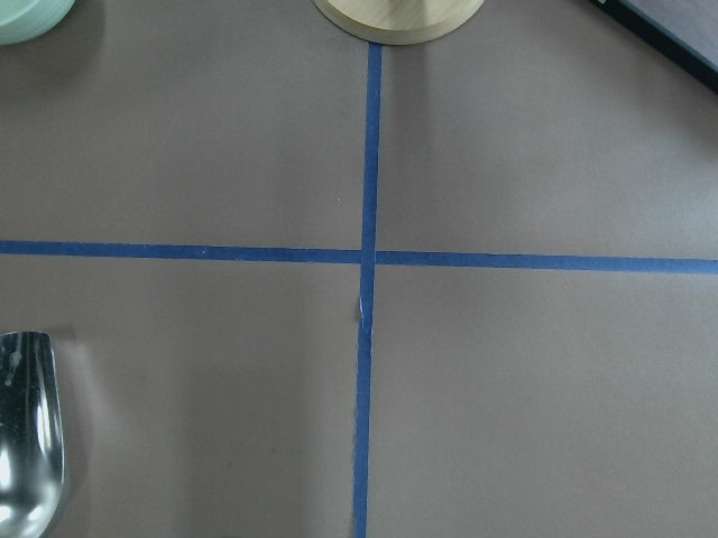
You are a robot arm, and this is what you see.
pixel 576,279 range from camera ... 37.1 cm
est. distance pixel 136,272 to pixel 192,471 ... 14.7 cm
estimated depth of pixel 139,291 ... 37.4 cm
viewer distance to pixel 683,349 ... 36.7 cm
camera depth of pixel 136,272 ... 37.5 cm
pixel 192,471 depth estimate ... 36.6 cm
